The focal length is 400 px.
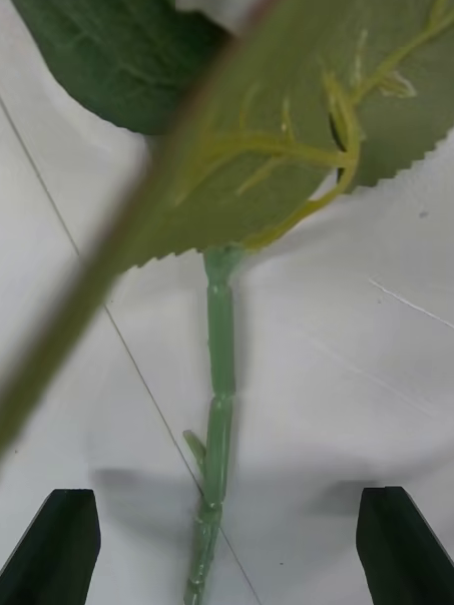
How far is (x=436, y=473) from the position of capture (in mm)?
102

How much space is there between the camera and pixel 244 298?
3.45 inches

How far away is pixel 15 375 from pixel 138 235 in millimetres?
51

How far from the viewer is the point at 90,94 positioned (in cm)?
7.1

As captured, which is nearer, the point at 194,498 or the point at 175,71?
the point at 175,71

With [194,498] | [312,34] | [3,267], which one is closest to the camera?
[312,34]

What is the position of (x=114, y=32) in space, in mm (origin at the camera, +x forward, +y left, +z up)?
(64, 18, 45)

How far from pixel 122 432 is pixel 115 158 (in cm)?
6.8

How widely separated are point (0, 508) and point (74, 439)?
39 millimetres

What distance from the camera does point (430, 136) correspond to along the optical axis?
0.238 ft

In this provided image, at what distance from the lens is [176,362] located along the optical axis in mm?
95

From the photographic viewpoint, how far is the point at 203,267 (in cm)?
8.5

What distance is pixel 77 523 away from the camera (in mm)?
91

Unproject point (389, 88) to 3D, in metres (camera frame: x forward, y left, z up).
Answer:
(0.068, -0.028, 0.037)

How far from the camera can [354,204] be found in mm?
79

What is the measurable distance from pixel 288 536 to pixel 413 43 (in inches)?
4.79

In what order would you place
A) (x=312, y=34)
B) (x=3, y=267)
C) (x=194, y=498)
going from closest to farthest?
(x=312, y=34)
(x=3, y=267)
(x=194, y=498)

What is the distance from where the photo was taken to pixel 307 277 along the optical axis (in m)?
0.085

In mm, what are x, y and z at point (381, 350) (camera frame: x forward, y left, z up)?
(90, -35, -11)

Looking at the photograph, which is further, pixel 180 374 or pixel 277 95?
pixel 180 374

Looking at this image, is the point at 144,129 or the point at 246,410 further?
the point at 246,410

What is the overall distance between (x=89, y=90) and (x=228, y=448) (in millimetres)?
86

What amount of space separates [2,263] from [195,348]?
0.159 feet
